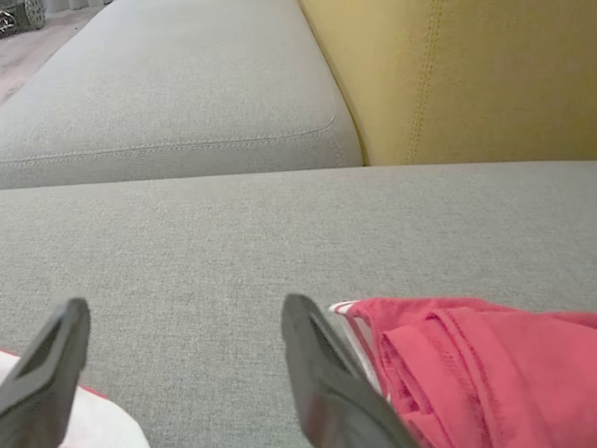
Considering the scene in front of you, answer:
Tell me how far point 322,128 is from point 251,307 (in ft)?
1.29

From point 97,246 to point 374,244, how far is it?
19.4 centimetres

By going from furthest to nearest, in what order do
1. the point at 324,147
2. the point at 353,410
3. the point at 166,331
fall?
the point at 324,147 > the point at 166,331 > the point at 353,410

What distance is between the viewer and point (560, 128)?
0.56 m

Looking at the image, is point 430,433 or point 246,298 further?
point 246,298

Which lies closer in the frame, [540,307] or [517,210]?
[540,307]

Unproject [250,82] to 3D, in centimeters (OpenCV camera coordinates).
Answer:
(-6.9, -19.4, 68.2)

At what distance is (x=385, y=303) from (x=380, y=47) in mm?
447

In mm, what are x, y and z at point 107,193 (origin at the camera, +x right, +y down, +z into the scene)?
(-171, -30, 413)

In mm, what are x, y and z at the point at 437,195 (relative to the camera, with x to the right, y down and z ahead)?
(101, -20, 397)

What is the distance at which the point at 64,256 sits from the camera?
1.039 ft

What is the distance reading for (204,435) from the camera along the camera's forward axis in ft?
0.68

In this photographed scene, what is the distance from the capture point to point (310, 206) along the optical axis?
1.247 feet

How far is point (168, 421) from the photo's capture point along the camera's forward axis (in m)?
0.21

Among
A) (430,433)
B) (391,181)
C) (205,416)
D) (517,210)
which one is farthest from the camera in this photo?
(391,181)

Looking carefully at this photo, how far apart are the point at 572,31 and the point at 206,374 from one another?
467 mm

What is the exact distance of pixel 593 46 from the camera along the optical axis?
51.9 cm

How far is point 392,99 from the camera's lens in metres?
0.59

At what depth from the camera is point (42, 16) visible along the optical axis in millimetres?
2926

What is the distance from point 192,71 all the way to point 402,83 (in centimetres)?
30.7

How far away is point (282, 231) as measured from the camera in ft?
1.13

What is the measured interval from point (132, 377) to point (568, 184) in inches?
14.24

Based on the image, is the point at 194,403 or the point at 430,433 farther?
the point at 194,403
